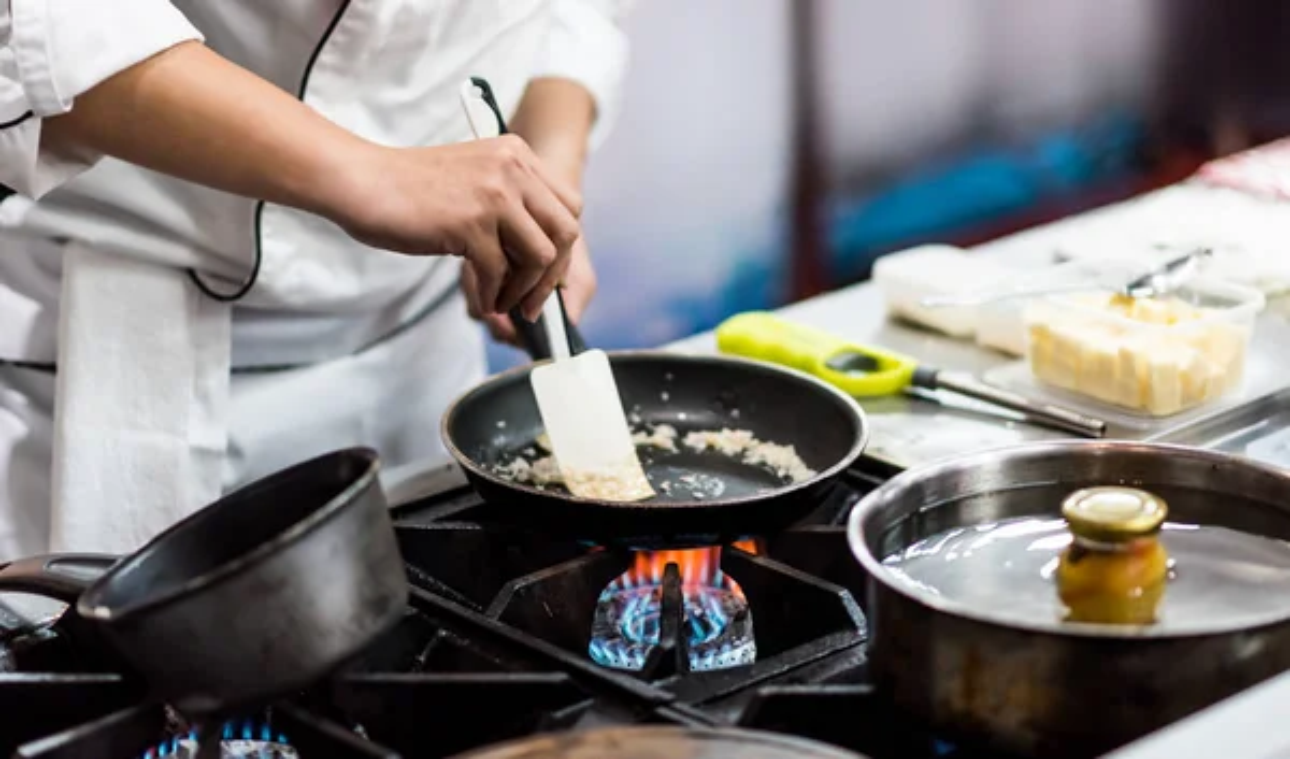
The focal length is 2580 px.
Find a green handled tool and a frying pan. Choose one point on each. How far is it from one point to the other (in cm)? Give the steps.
Green handled tool: at (876, 368), depth ≈ 171.5 cm
Frying pan: at (689, 411), depth ≈ 166.6 cm
Difference in the image plane ≈ 12.8 cm
Depth difference = 171.5 - 166.6 = 4.9 cm
Total distance = sqrt(difference in the image plane^2 + depth difference^2) = sqrt(12.8^2 + 4.9^2) = 13.7 cm
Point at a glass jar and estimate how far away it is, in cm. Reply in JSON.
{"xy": [1114, 555], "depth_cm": 120.6}
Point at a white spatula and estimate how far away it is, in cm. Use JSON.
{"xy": [577, 388], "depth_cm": 152.7}
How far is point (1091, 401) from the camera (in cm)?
164.5
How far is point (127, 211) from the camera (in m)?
1.62
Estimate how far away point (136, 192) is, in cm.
161.8
